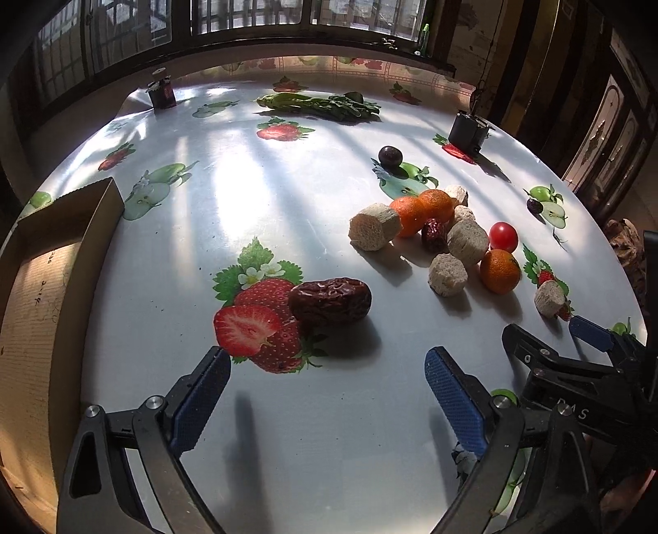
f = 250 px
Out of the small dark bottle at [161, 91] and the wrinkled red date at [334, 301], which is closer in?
wrinkled red date
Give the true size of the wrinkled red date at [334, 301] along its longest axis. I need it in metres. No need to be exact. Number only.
0.04
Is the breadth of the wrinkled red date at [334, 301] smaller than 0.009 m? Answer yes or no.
no
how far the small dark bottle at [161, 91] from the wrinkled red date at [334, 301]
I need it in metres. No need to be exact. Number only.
0.59
